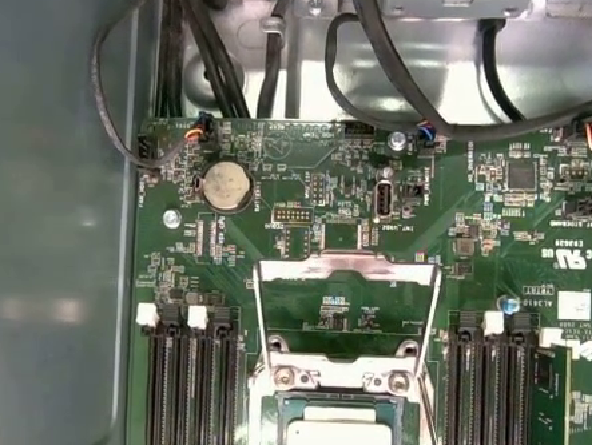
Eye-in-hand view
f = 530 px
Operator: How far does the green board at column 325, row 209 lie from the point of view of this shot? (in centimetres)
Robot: Along the camera's viewing axis, the green board at column 325, row 209 is 22.4 centimeters out.
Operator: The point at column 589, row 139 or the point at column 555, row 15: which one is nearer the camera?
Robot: In the comparison between the point at column 589, row 139 and the point at column 555, row 15, the closer to the camera is the point at column 589, row 139.
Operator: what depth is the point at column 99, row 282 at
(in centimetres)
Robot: The camera depth at the point at column 99, row 282 is 20.5 centimeters.
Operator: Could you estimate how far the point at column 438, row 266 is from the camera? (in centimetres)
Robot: The point at column 438, row 266 appears at a camera distance of 21.5 centimeters.
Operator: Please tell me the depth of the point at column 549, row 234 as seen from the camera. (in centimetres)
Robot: The camera depth at the point at column 549, row 234 is 21.5 centimeters.
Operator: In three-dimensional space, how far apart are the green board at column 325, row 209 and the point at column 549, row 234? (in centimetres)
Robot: Going straight from the green board at column 325, row 209 to the point at column 549, row 234 covers 9.3 centimeters.
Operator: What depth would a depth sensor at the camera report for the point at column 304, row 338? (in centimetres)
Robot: Relative to the camera, the point at column 304, row 338 sits at a depth of 21.8 centimeters.
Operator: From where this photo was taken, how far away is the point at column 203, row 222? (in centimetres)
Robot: From the lens, the point at column 203, row 222 is about 22.8 centimeters away.
